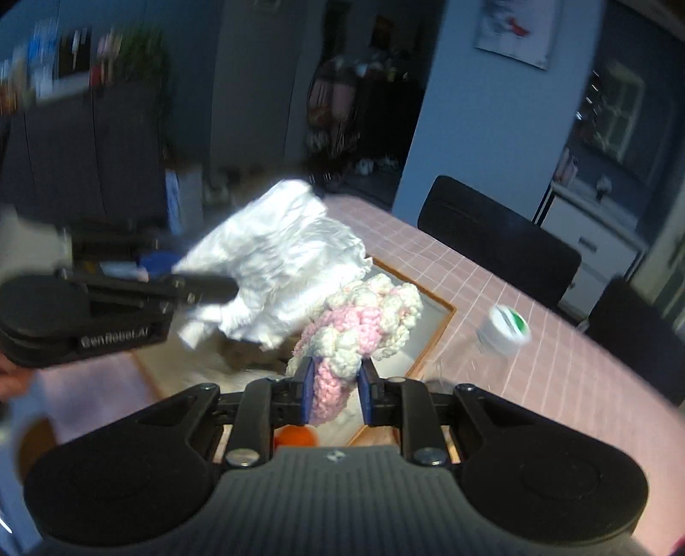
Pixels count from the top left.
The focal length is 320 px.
- Give a pixel on a pink checked tablecloth, and its distance along the optical axis in m.
- x=556, y=385, 0.449 metres
- Work out which of the cloth at x=278, y=265 and point x=488, y=185 is closer to the camera.
- Looks like the cloth at x=278, y=265.
- If you stretched a string from point x=478, y=298 straight to the white cap at x=507, y=329, how long would it be?
- About 0.438 metres apart.
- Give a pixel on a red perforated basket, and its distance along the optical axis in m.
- No red perforated basket in view, so I can't say.
